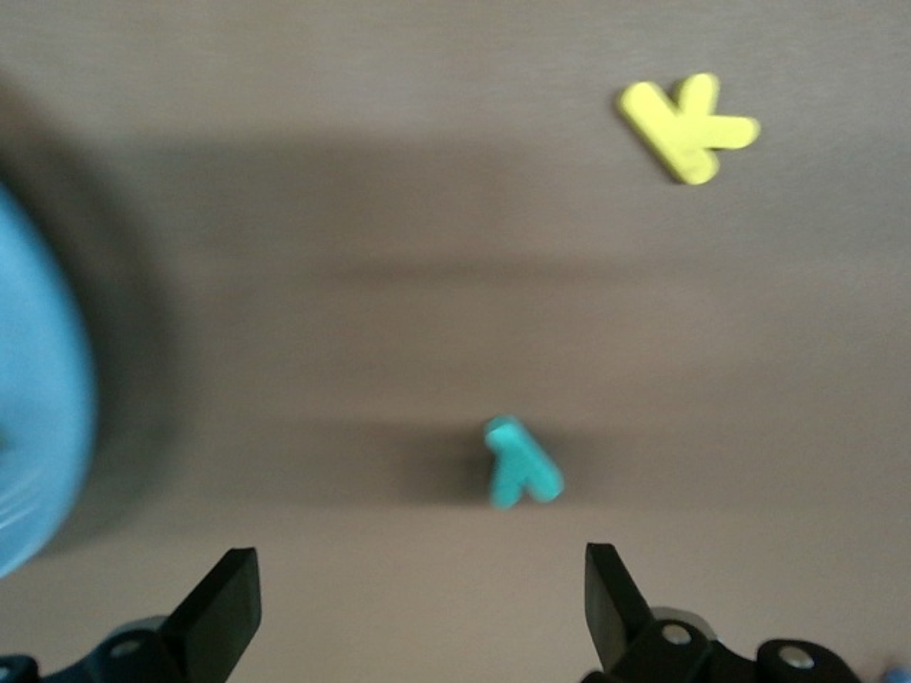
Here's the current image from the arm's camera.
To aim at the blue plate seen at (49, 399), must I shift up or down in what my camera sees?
up
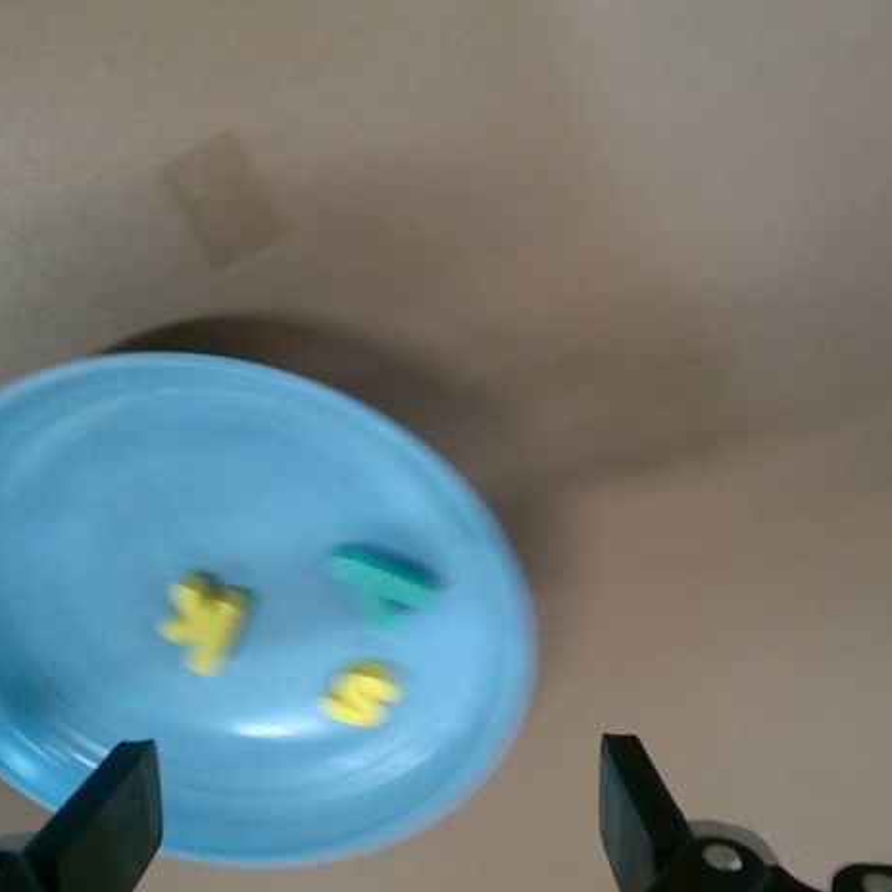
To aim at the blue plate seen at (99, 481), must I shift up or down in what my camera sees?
up
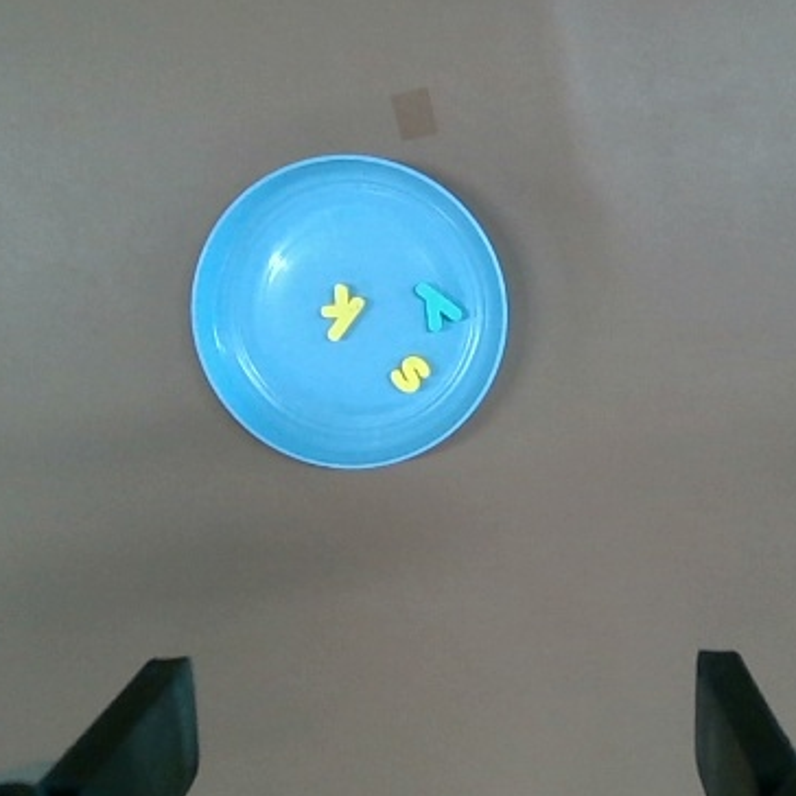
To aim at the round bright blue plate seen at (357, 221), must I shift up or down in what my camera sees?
up
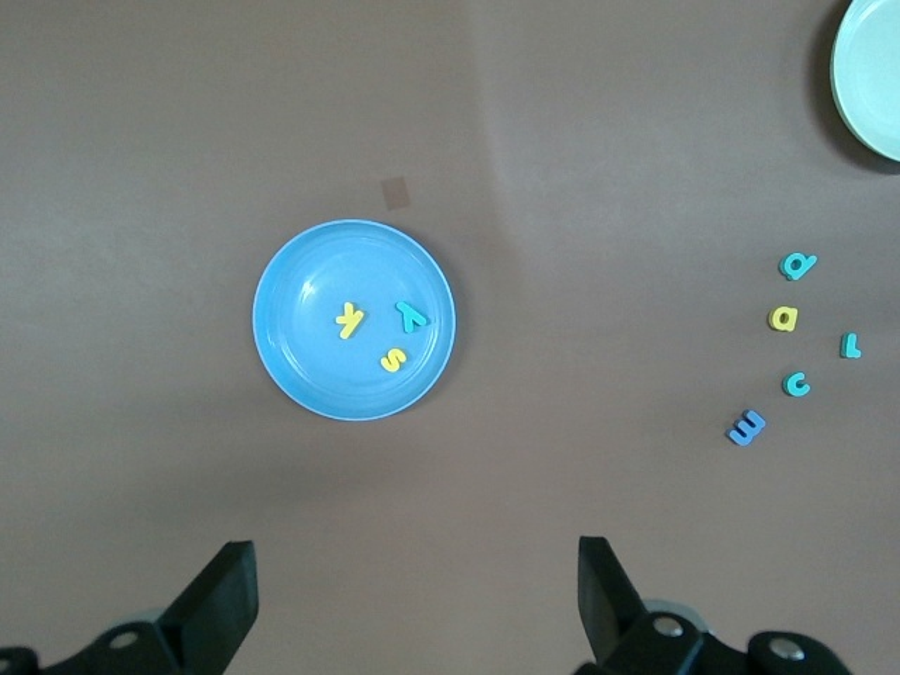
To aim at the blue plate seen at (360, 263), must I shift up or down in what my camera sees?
up
